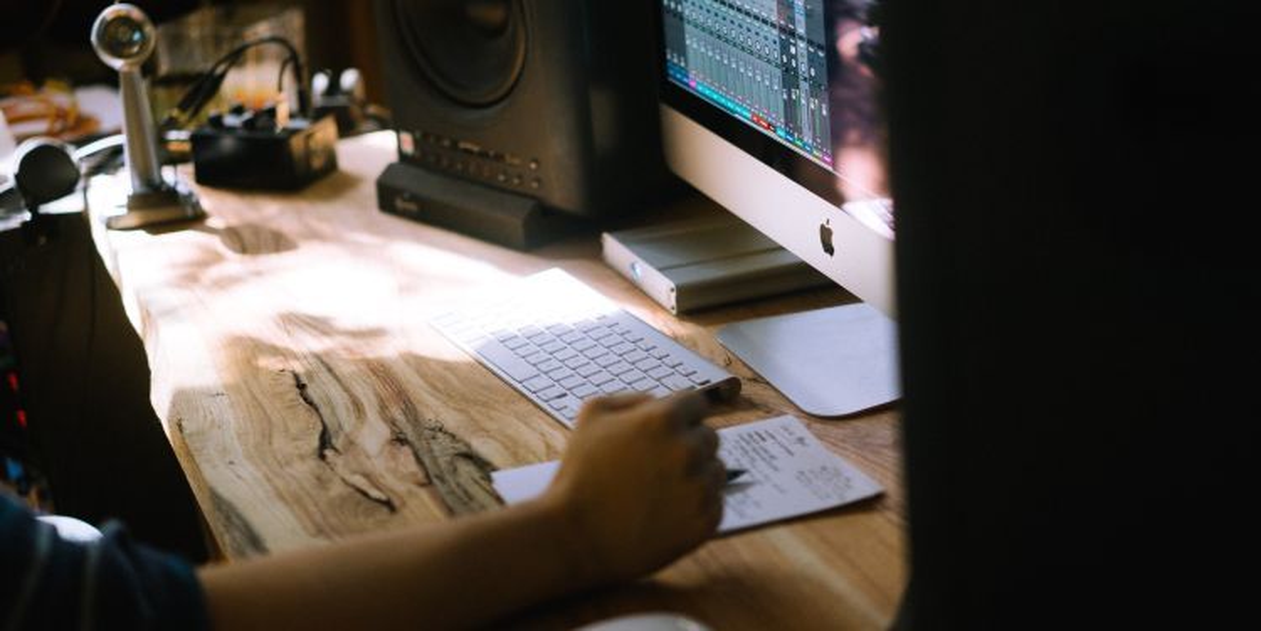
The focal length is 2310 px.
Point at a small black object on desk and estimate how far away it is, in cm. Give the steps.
Location: (263, 150)
Edge pixels: (192, 150), (335, 147)
Apparent span = sqrt((335 - 192)^2 + (150 - 147)^2) = 143 px
Physical span: about 13.2 cm
Distance = focal length * physical span / apparent span = 2310 * 13.2 / 143 = 213.2 cm
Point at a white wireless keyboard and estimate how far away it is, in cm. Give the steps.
Location: (575, 347)
Edge pixels: (431, 320), (737, 384)
Apparent span = sqrt((737 - 431)^2 + (384 - 320)^2) = 313 px
Physical span: about 22.4 cm
Distance = focal length * physical span / apparent span = 2310 * 22.4 / 313 = 165.3 cm
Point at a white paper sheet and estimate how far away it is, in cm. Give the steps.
Location: (767, 477)
Edge pixels: (491, 477), (871, 480)
Apparent span = sqrt((871 - 491)^2 + (480 - 477)^2) = 380 px
Physical span: about 23.7 cm
Distance = focal length * physical span / apparent span = 2310 * 23.7 / 380 = 144.1 cm
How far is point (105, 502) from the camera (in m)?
2.24
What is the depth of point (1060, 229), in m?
1.02
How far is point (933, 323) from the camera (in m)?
1.05
